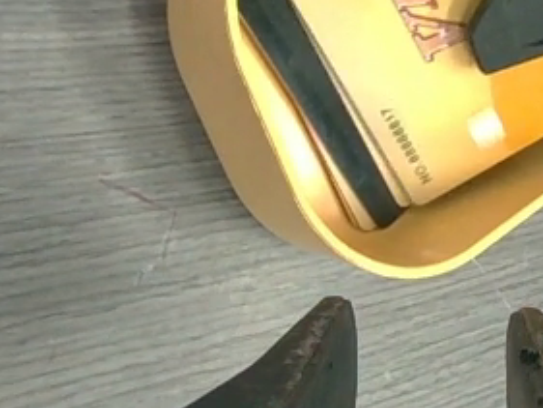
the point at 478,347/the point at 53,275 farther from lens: The point at 478,347.
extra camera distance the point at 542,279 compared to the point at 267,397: 17 cm.
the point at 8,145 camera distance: 19 cm.
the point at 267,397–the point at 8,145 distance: 12 cm.
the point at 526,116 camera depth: 21 cm.
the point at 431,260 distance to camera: 20 cm.
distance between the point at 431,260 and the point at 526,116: 5 cm.
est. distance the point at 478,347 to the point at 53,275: 13 cm.
